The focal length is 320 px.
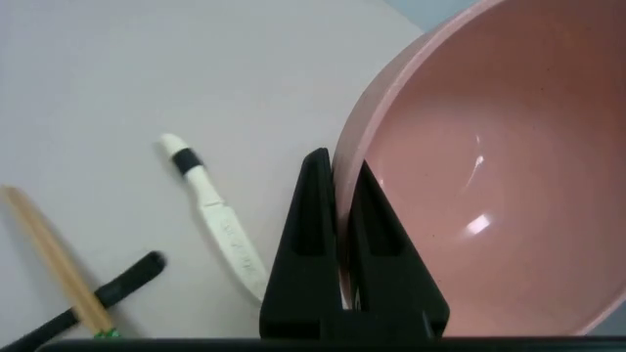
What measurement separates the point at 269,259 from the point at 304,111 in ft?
0.735

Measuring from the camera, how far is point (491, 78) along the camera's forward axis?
0.448ft

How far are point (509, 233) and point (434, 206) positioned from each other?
1.60 inches

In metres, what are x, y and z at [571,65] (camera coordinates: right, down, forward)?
(0.106, -0.046, 0.128)

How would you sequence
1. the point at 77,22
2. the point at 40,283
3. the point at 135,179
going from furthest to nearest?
the point at 77,22 → the point at 135,179 → the point at 40,283

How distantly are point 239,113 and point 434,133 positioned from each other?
30.7 centimetres

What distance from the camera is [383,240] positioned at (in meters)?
0.083

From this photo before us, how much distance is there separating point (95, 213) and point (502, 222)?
1.032 ft

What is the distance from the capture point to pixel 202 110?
39.9 centimetres

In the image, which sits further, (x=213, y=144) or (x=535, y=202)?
(x=213, y=144)

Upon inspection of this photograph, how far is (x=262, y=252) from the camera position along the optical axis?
0.297 metres

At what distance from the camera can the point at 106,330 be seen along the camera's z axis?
21.4cm

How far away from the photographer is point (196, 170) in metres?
0.323

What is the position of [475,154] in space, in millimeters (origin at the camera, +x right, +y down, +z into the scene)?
(80, -13, 155)

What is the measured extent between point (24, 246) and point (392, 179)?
0.291m

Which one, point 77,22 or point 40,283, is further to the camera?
point 77,22

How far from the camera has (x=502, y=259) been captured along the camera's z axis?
0.510ft

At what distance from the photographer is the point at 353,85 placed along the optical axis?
0.512 metres

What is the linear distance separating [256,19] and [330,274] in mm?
609

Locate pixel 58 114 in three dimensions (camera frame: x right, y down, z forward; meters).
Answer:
(-0.273, -0.070, 0.345)

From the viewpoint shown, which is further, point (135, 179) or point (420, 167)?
point (135, 179)

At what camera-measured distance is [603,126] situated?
137 millimetres

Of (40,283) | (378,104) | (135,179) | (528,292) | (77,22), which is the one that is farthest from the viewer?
(77,22)
